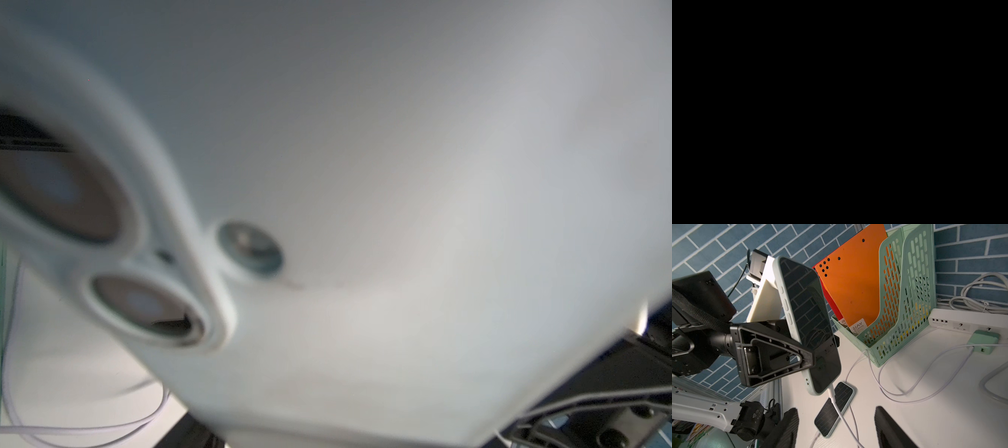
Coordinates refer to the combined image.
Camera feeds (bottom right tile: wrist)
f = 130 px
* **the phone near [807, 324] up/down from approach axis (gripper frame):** Up 4.1 cm.
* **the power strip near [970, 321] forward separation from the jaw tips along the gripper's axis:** 24.4 cm.
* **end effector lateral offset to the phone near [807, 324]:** Left 2.9 cm.
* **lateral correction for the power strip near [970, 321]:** Right 34.5 cm.
